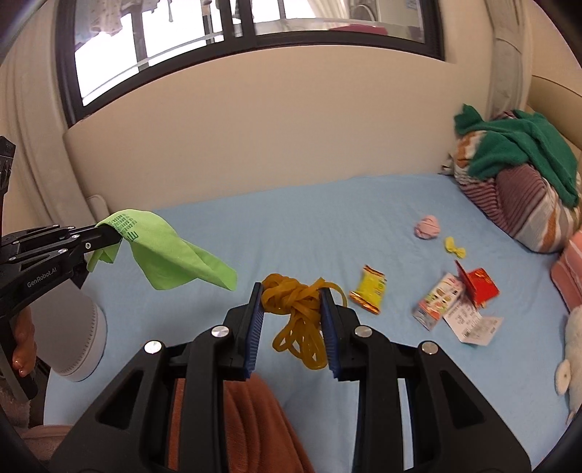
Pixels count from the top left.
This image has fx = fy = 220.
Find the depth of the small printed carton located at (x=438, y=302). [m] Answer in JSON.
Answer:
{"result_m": 0.328}
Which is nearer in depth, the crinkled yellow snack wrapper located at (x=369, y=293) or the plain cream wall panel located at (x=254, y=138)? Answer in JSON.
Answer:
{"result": "crinkled yellow snack wrapper"}
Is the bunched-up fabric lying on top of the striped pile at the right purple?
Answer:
No, it's dark green.
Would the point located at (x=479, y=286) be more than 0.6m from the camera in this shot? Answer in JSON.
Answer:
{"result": false}
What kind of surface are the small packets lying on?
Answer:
They are lying on a flat, pale blue surface that looks like a bed sheet.
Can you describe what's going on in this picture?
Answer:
A black two-fingered gripper holds a crumpled orange-brown scrap above a blue sheet, while another gripper at the left holds a light green piece. Several small packets and scraps are scattered to the right, near a pile of fabric and cushions. A cream panel and windows are in the background.
